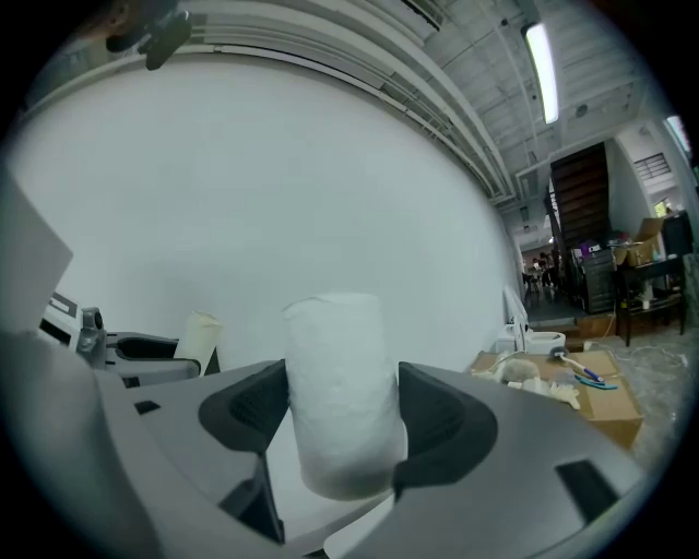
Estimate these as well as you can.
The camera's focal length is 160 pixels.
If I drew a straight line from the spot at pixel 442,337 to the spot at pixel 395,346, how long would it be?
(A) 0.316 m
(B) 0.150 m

(A)

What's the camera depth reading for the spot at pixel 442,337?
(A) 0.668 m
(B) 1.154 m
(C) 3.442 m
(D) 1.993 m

(A)

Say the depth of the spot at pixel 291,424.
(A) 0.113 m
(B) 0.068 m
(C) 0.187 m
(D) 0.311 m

(D)

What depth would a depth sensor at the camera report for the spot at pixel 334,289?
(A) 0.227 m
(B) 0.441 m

(B)

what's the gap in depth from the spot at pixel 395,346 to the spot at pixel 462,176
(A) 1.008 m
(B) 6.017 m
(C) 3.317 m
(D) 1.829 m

(A)

